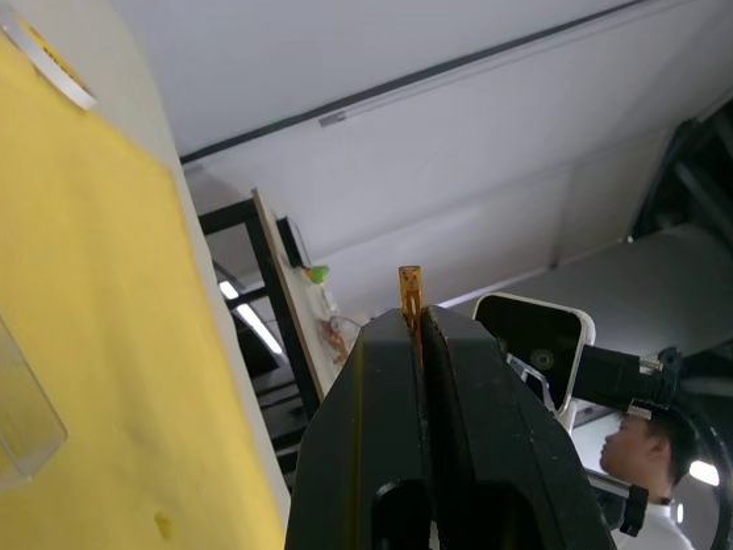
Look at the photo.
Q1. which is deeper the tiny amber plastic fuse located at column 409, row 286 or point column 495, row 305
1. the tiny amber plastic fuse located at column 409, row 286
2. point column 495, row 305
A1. 2

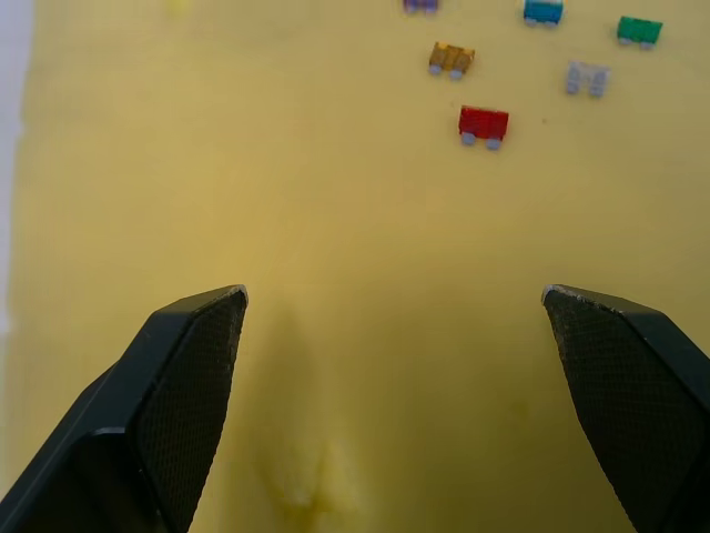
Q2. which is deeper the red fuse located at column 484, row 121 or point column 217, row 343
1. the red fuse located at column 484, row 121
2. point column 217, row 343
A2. 1

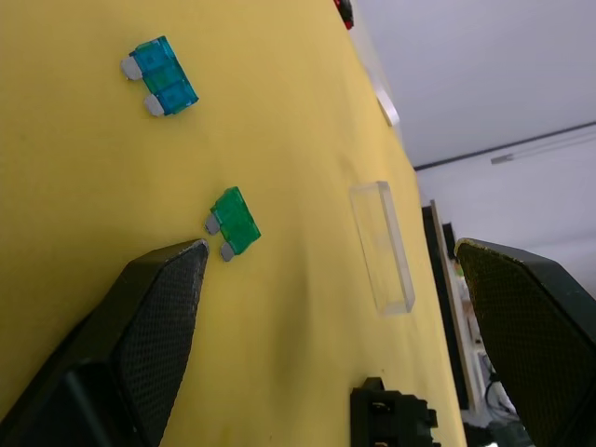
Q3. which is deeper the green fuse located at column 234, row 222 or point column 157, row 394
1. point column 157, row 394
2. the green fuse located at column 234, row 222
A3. 2

